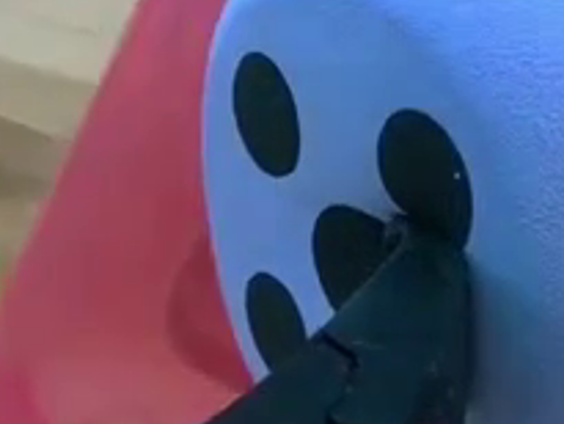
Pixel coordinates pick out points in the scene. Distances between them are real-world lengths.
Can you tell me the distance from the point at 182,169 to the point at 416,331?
0.140 metres

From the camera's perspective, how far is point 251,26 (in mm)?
108

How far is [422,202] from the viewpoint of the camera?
0.094m

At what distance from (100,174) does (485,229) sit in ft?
0.466

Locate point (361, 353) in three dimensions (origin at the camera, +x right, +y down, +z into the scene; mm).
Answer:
(7, 11, 73)

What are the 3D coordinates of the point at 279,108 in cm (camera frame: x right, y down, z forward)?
(0.0, -1.2, 10.9)

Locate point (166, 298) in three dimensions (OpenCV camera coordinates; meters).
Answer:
(-0.024, 0.019, 0.215)

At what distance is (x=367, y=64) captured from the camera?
93 mm

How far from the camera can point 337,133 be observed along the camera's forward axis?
10.1cm

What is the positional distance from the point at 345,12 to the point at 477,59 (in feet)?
0.057

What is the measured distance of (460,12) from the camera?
0.084 m

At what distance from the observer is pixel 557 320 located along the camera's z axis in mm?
85

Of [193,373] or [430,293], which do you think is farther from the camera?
[193,373]

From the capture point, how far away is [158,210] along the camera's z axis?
0.213 meters

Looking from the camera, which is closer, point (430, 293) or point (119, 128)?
point (430, 293)

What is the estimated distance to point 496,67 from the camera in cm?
8.1

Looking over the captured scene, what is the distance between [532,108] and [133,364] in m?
0.154

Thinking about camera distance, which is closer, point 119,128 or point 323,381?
point 323,381

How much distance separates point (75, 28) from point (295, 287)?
121 millimetres

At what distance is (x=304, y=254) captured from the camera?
115 mm

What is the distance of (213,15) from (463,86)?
0.132 m
